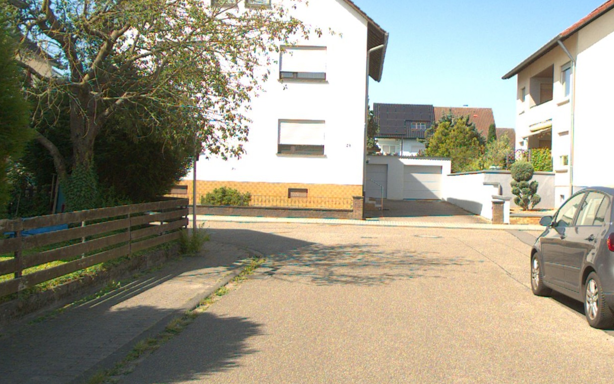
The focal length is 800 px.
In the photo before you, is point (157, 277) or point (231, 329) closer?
point (231, 329)

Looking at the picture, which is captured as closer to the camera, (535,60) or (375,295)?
(375,295)

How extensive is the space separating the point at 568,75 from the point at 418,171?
17.7 metres

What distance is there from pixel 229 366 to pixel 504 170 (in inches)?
1157

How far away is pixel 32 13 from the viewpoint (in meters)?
14.2

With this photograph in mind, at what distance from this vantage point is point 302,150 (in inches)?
1274

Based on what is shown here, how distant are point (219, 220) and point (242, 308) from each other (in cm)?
1895

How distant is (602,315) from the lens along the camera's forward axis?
875 centimetres

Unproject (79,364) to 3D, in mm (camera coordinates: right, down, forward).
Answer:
(-1882, 1367, 6818)

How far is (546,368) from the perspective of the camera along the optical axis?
22.0 ft

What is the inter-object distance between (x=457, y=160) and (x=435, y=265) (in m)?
35.5

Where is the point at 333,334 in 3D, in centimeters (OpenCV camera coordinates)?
(27, 138, 815)

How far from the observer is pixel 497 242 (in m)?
20.5

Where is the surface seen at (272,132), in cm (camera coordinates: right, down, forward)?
(-136, -227, 3201)

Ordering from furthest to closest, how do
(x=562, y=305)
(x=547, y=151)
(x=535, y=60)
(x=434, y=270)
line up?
(x=535, y=60) > (x=547, y=151) > (x=434, y=270) > (x=562, y=305)

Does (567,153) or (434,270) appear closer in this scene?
(434,270)

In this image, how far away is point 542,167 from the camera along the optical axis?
34816mm

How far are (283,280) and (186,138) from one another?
11.8 ft

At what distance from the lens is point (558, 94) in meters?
34.3

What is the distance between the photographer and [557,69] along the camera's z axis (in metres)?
34.5

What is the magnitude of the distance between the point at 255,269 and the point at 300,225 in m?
11.4

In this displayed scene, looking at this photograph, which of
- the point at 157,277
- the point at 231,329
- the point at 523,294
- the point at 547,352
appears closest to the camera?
the point at 547,352

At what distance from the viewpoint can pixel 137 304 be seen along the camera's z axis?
32.6 ft
